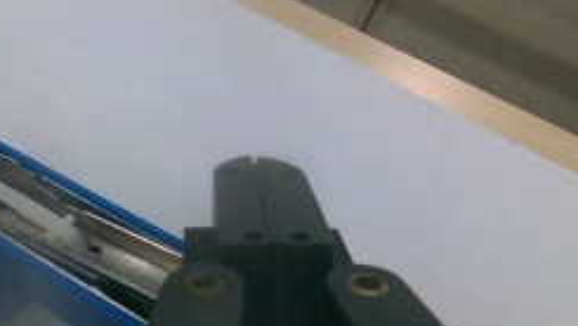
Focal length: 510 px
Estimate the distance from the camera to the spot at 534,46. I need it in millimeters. 1314 millimeters.
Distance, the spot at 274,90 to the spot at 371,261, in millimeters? 98 millimeters.
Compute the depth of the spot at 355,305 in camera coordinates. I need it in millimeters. 65 millimeters.
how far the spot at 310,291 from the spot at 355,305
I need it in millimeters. 14 millimeters.
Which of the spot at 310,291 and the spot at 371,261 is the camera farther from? The spot at 371,261.
